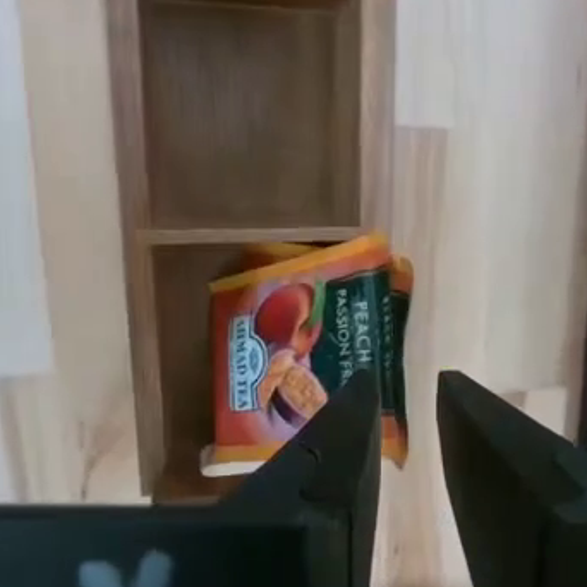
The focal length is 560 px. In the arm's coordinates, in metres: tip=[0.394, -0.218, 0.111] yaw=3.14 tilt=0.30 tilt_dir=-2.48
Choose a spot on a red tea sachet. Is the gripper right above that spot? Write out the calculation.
Red tea sachet: at (302, 363)
Going straight down, the gripper lands at: (342, 320)
Gap right in the picture ≈ -0.011 m
Gap up in the picture ≈ -0.014 m
Picture right, in the arm's axes = (cos(yaw), sin(yaw)) = (cos(3.14), sin(3.14)) = (-1.000, 0.002)
Picture up, in the arm's axes = (-sin(yaw), cos(yaw)) = (-0.002, -1.000)
Move = gap right * picture right + gap up * picture up = -0.011 * (-1.000, 0.002) + (-0.014) * (-0.002, -1.000) = (0.011, 0.014) m
Goal = tip + move = (0.394, -0.218) + (0.011, 0.014) = (0.405, -0.204) m
Length of the move = sqrt(0.011^2 + 0.014^2) = 0.018 m
Lined up (within 0.02 m)? 0.018 < 0.02, so yes
